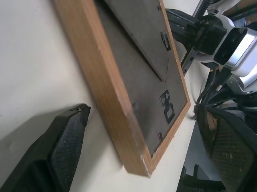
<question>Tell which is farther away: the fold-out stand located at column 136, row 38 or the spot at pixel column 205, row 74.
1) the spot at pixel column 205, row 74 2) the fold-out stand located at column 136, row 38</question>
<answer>1</answer>
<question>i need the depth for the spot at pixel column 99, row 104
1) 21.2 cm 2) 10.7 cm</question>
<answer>2</answer>
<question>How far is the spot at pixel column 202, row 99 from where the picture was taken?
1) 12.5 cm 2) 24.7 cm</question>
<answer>2</answer>
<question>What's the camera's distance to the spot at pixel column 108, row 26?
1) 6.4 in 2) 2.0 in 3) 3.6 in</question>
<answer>3</answer>
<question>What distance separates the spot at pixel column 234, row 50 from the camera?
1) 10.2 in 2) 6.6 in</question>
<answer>2</answer>
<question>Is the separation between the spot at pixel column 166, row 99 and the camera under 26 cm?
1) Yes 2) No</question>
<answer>1</answer>
